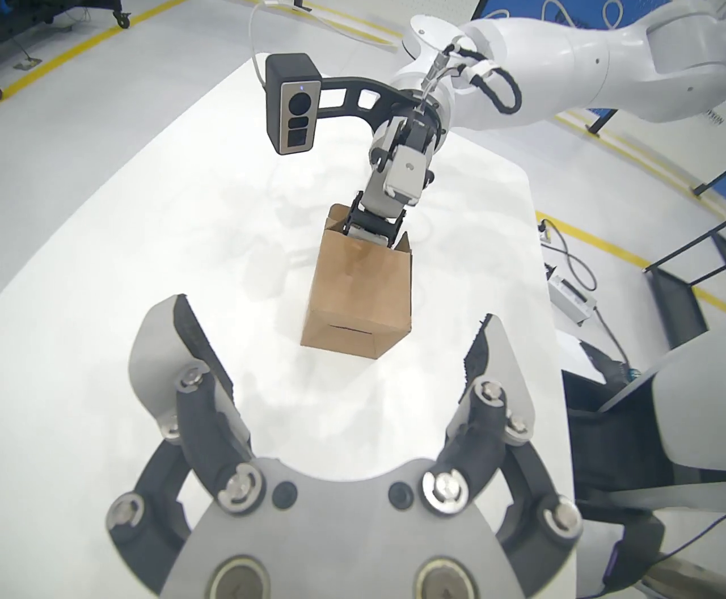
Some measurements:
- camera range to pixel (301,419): 23cm
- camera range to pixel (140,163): 31cm
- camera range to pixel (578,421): 63cm
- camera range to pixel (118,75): 131cm
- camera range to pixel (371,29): 215cm
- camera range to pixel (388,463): 23cm
